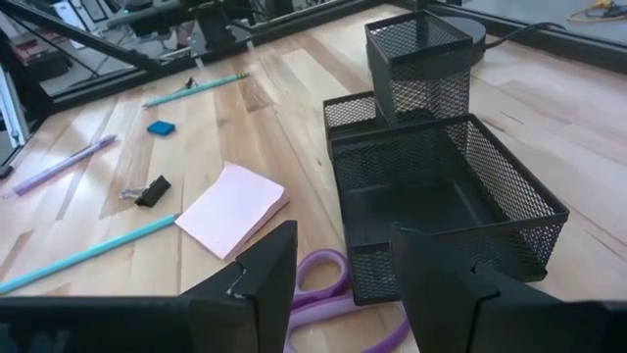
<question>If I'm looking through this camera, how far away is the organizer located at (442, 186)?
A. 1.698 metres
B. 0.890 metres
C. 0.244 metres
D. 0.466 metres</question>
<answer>C</answer>
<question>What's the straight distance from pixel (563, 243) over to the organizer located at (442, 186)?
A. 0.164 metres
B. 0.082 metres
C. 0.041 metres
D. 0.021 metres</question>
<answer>B</answer>
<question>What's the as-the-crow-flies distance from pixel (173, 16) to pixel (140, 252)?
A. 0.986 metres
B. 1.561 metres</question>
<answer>A</answer>
